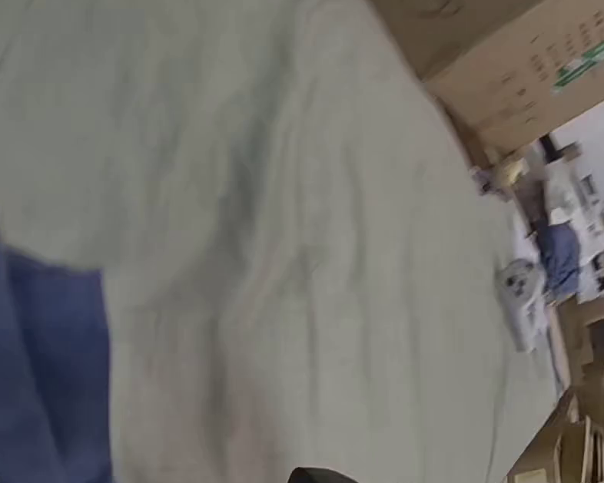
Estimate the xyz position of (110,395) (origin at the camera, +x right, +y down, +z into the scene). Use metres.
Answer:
(-0.072, 0.060, 0.150)

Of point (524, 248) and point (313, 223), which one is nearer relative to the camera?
point (313, 223)

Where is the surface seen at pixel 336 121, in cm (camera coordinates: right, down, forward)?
(3.5, -10.7, 39.4)

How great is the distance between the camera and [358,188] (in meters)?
0.373

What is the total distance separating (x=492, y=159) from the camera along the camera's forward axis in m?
0.997

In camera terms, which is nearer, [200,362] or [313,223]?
[200,362]

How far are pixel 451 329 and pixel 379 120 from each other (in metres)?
0.231

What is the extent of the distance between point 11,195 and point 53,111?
54 millimetres

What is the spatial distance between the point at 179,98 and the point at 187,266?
109 mm

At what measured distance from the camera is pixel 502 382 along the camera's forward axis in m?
0.531

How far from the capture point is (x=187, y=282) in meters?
0.204

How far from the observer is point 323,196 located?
1.067ft

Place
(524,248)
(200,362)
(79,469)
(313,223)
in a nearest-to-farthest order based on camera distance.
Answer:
(79,469) < (200,362) < (313,223) < (524,248)

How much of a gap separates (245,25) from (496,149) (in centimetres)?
91.0

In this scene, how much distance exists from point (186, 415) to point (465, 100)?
845mm

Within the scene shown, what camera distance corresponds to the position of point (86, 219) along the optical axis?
17.5 cm

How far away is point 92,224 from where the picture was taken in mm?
177

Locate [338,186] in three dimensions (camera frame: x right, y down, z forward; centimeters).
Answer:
(3.0, -4.3, 34.9)

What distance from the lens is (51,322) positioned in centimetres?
14.1

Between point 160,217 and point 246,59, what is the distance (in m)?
0.179

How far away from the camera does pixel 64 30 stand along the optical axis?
0.204 metres

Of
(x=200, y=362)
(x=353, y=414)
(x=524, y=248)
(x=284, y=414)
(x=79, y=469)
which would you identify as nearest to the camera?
(x=79, y=469)

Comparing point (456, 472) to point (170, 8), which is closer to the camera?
point (170, 8)
